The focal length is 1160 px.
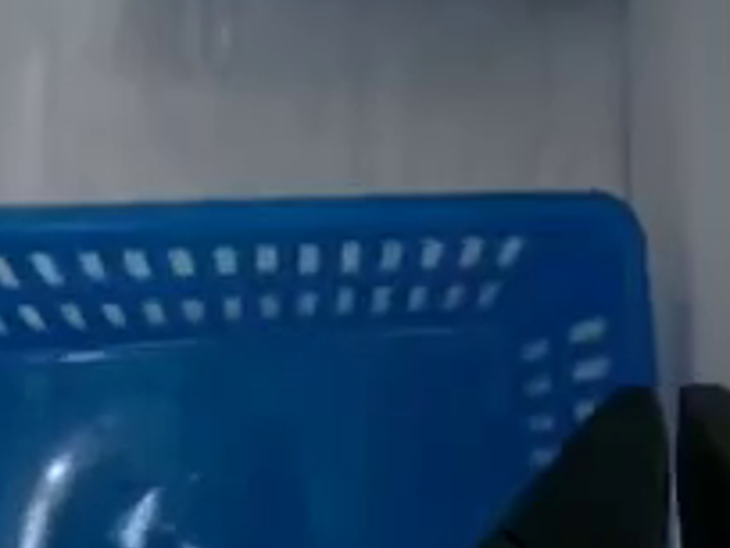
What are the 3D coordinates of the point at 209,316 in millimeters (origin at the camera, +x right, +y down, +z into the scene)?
(-28, 8, 231)

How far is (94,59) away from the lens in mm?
253

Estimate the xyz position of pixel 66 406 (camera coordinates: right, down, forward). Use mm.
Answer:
(-55, 25, 236)

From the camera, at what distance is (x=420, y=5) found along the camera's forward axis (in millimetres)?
260

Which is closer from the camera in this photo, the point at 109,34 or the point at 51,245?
the point at 51,245

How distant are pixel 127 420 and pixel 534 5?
0.408 ft

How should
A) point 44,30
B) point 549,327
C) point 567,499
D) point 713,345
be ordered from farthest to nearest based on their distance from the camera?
point 44,30
point 549,327
point 713,345
point 567,499

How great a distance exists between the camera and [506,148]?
10.01 inches

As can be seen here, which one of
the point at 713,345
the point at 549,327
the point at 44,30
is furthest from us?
the point at 44,30

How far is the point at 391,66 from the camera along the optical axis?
0.842 feet

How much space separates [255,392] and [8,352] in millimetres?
46

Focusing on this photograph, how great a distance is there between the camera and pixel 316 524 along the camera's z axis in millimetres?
233

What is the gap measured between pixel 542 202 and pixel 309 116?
0.07 metres

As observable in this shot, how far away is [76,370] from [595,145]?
11.7cm

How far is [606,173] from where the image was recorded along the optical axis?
25.5 cm

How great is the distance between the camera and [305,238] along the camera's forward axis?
197mm

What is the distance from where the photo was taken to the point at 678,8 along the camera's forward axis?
0.22 m

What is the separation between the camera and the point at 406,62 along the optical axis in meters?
0.26

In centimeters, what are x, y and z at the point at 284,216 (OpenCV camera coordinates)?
(-1.2, -0.9, 19.2)

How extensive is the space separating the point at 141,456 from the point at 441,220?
3.18 inches

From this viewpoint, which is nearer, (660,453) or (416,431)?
(660,453)

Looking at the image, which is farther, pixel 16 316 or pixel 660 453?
pixel 16 316

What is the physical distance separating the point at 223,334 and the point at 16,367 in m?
0.04
